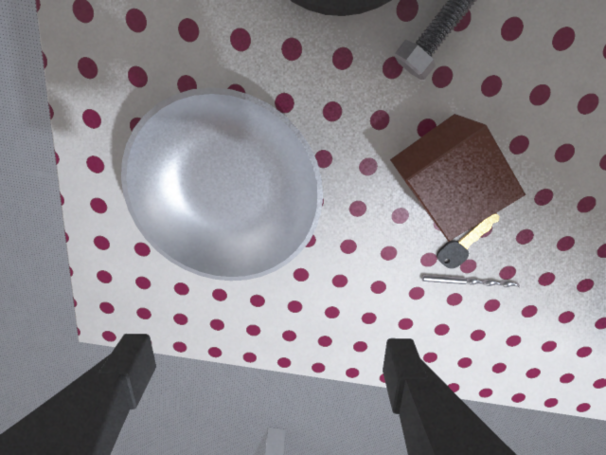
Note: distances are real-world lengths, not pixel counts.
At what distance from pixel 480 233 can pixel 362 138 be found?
103 millimetres

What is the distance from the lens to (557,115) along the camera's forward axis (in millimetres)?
207

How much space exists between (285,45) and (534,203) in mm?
183

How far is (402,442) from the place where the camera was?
4.892ft

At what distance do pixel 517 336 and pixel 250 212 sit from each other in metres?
0.225

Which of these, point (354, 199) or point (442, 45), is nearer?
point (442, 45)

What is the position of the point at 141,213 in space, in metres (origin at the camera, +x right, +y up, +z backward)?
(-0.098, 0.008, -0.216)

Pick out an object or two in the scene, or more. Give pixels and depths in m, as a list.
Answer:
- key [461, 245]: 0.241 m
- bolt [431, 39]: 0.181 m
- bowl [222, 184]: 0.227 m
- cube [458, 174]: 0.179 m

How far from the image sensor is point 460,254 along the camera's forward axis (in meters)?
0.243

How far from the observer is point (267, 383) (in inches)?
54.19

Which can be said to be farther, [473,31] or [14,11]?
[14,11]

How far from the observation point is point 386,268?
253 mm

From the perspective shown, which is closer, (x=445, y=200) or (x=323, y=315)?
(x=445, y=200)

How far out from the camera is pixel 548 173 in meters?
0.221

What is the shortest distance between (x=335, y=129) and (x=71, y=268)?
0.707 ft

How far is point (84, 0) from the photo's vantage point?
191mm

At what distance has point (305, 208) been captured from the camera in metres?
0.218

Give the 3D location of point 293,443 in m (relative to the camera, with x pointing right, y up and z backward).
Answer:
(-0.042, -0.918, -1.517)
